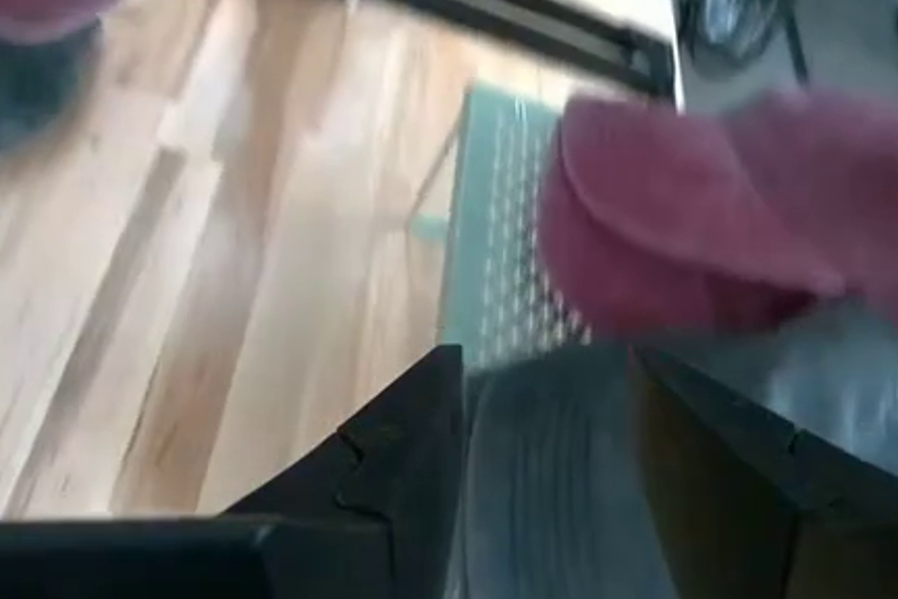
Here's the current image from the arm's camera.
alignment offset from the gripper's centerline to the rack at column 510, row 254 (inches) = left: 0.1, down: 2.5
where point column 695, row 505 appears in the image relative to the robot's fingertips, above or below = below
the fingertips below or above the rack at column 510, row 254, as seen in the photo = below
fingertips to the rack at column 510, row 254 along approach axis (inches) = 8.7
